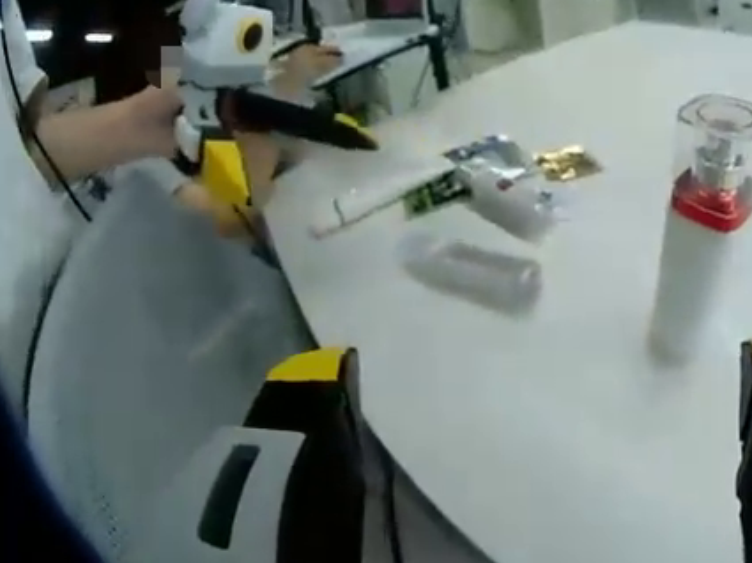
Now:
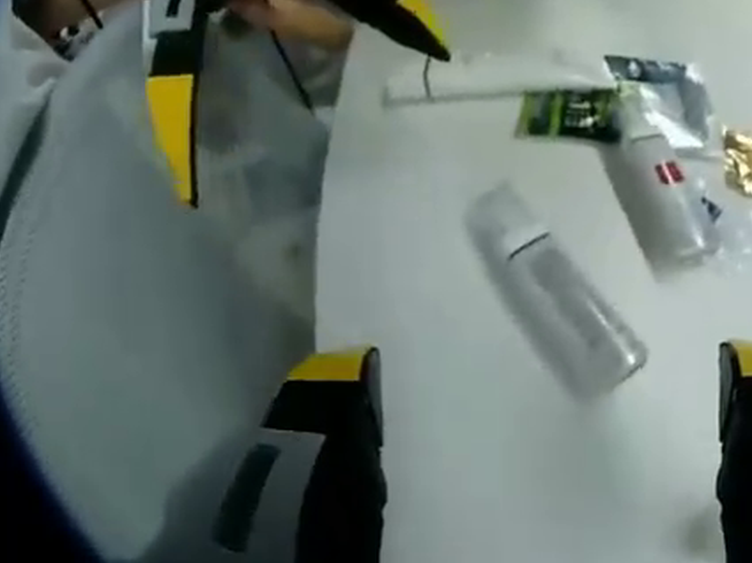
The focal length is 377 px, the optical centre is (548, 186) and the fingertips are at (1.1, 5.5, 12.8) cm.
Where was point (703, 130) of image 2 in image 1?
[522, 164]
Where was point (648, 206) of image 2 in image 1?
[505, 211]
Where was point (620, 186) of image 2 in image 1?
[483, 213]
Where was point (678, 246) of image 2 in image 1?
[533, 221]
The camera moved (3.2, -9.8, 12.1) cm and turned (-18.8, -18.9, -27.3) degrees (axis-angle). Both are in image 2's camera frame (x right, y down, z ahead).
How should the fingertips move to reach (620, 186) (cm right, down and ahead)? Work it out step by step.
Same point in image 1: (483, 213)
Lens distortion: small
Without the rotation = (483, 213) rotated by (18.8, 18.9, 27.3) degrees = (630, 87)
Shift in y = 87 - 186 = -99 px
Pixels from centre = 87 - 186 = -99 px
Depth = (focal length · move down - pixels from centre · move ahead) / shift = (377 · (-9.8) - (-99) · 12.1) / (-99) = (-3694.6 - (-1197.9)) / (-99) = -2496.7 / (-99) = 25.2 cm
Right of the camera = (x - centre x) · depth / focal length = (620 - 548) · 25.2 / 377 = 4.8 cm
Down from the camera = (y - centre y) · depth / focal length = (186 - 186) · 25.2 / 377 = 0.0 cm
Offset = (right, down, depth) - fingertips = (4.8, 0.0, 25.2) - (1.1, 5.5, 12.8) = (3.7, -5.5, 12.4) cm
Between the fingers? no
